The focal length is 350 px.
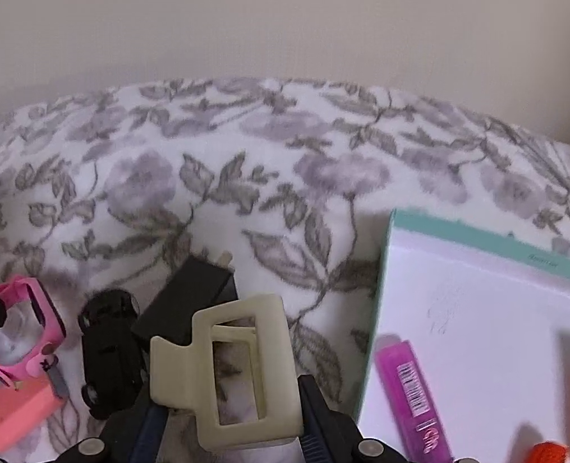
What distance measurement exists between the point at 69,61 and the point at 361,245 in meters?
0.46

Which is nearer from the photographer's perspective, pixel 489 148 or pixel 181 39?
pixel 489 148

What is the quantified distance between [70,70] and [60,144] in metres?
0.16

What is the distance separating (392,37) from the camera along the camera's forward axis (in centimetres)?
31.6

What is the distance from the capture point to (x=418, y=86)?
13.59 inches

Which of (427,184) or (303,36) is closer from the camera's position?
(427,184)

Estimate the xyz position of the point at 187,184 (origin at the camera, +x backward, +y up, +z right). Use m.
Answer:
(-0.249, 0.036, -0.071)

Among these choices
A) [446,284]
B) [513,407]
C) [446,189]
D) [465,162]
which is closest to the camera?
[513,407]

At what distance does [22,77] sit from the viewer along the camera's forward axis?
39.3cm

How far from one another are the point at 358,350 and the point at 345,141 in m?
0.17

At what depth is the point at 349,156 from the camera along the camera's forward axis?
0.873 feet

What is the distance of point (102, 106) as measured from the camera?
356mm

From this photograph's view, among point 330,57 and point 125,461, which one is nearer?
point 125,461

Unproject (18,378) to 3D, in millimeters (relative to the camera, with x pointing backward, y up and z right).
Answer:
(-115, -65, -123)

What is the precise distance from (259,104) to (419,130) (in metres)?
0.15

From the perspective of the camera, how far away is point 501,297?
0.18m

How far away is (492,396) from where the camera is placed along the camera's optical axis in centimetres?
14.7

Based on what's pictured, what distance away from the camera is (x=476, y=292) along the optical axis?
0.19m

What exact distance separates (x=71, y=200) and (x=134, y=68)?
0.753ft

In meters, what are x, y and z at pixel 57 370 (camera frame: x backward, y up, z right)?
(-0.156, -0.077, -0.130)

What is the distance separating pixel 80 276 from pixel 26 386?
0.09 meters

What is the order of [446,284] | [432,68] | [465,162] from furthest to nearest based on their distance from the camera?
1. [432,68]
2. [465,162]
3. [446,284]

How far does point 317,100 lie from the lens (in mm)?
322
